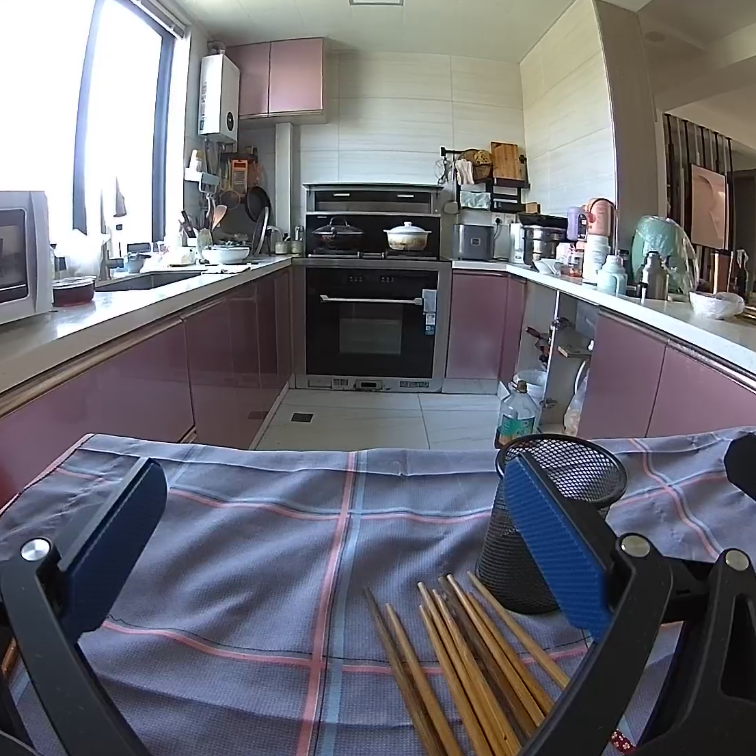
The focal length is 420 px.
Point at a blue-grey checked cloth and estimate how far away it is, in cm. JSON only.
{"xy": [237, 652], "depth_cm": 19.1}
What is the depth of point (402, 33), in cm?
215.5
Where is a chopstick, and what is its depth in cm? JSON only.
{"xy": [405, 680], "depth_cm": 17.2}
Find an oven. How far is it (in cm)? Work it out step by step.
Position in the image: (374, 319)
Edge pixels: (297, 321), (448, 327)
Size in the image = √((448 - 297)² + (327 - 321)²) = 151 px
Physical size ≈ 87.0 cm
Distance = focal length · physical size / size in the image = 420 · 87.0 / 151 = 242.0 cm
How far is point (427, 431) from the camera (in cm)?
201.7
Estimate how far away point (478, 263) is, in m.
2.275
